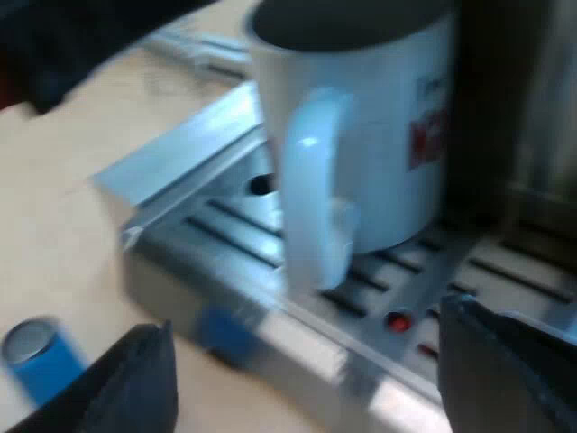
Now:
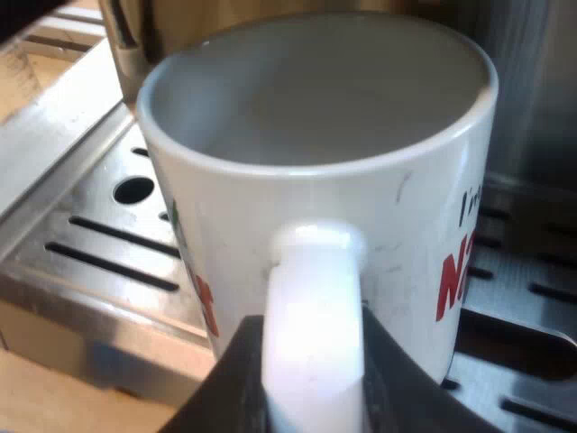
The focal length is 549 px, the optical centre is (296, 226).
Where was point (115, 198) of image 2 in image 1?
[245, 190]
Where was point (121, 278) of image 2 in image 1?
[237, 250]
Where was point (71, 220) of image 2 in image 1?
[208, 202]
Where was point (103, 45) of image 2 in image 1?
hidden
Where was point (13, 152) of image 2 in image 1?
[175, 148]
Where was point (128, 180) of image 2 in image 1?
[256, 178]
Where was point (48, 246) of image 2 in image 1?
[187, 219]
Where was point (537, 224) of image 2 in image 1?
out of view
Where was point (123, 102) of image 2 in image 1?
hidden
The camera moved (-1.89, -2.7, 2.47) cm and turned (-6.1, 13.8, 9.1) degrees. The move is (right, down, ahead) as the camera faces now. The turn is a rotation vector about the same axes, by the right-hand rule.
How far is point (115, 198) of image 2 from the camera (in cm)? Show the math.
In image 1: (245, 190)
Lens distortion: small
Without the rotation = (245, 190) rotated by (6.1, -13.8, -9.1) degrees = (94, 147)
Shift in y = 147 - 198 = -51 px
Pixels from centre = 147 - 226 = -79 px
Depth = (focal length * move down - pixels from centre * move ahead) / shift = (549 * (-2.7) - (-79) * 2.47) / (-51) = (-1482.3 - (-195.13)) / (-51) = -1287.17 / (-51) = 25.2 cm
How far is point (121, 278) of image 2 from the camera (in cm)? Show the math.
In image 1: (237, 250)
Lens distortion: small
Without the rotation = (237, 250) rotated by (6.1, -13.8, -9.1) degrees = (97, 212)
Shift in y = 212 - 278 = -66 px
Pixels from centre = 212 - 226 = -14 px
Depth = (focal length * move down - pixels from centre * move ahead) / shift = (549 * (-2.7) - (-14) * 2.47) / (-66) = (-1482.3 - (-34.58)) / (-66) = -1447.72 / (-66) = 21.9 cm
